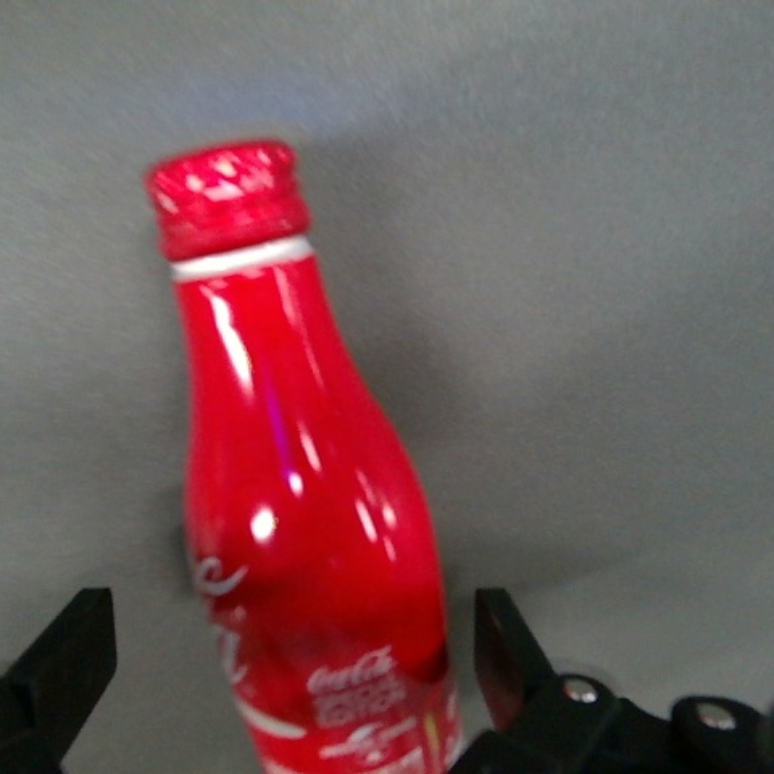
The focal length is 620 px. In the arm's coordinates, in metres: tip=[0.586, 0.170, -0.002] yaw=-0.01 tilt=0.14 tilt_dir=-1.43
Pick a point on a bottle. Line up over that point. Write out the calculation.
Bottle: at (313, 552)
Where the gripper would land: (287, 601)
Gap right in the image ≈ 0.008 m
Gap up in the image ≈ 0.027 m
Image right, in the arm's axes = (cos(yaw), sin(yaw)) = (cos(-0.01), sin(-0.01)) = (1.000, -0.010)
Image up, in the arm's axes = (-sin(yaw), cos(yaw)) = (0.010, 1.000)
Move = gap right · image right + gap up · image up = 0.008 · (1.000, -0.010) + 0.027 · (0.010, 1.000) = (0.008, 0.027) m
Target = tip + move = (0.586, 0.170) + (0.008, 0.027) = (0.594, 0.197) m
Length of the move = √(0.008² + 0.027²) = 0.028 m
Lined up before the move (within 0.02 m)? 0.028 ≥ 0.02, so no
